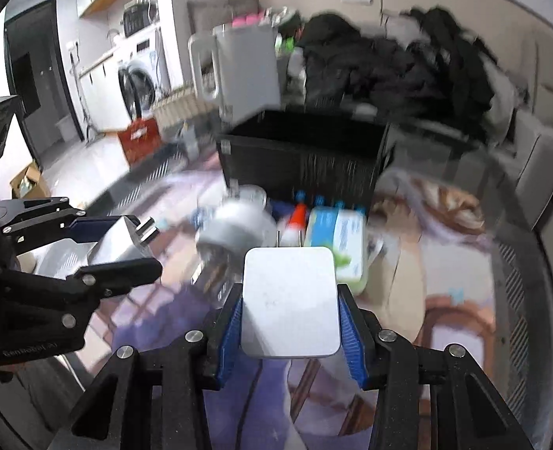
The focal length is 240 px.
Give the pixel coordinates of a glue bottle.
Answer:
(296,220)

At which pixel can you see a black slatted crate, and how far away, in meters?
(302,155), 0.208 meters

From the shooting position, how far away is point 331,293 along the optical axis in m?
0.100

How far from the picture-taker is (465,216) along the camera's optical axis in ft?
0.747

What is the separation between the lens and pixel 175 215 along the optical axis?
0.269 meters

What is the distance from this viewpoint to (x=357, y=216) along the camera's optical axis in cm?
20.6

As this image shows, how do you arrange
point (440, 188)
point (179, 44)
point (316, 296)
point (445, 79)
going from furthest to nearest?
point (179, 44) → point (445, 79) → point (440, 188) → point (316, 296)

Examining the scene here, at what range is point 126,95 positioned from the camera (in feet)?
4.233

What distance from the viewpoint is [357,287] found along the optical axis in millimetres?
163

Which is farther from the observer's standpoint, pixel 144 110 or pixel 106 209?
pixel 144 110

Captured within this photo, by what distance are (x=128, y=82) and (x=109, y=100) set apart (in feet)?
2.667

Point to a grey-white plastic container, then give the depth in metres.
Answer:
(239, 69), 0.415 metres

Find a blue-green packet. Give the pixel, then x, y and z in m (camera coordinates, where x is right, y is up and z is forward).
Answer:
[338,242], at (0.049, -0.014, 0.188)

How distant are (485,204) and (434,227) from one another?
131 millimetres

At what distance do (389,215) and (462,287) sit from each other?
0.109 m

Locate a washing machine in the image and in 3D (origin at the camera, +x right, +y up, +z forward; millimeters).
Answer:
[137,76], at (-918, 962, 1158)

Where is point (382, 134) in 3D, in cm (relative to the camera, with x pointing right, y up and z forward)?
(12.1, 10.6, 24.6)

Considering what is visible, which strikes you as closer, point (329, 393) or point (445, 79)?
point (329, 393)

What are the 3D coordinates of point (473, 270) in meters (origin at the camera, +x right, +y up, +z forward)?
(0.193, -0.044, 0.175)

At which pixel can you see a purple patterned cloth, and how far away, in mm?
(448, 265), 185 mm

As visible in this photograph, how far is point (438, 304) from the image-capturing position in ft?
0.526

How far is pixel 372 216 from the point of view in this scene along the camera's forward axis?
24.0 centimetres

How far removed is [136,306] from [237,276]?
0.360 feet
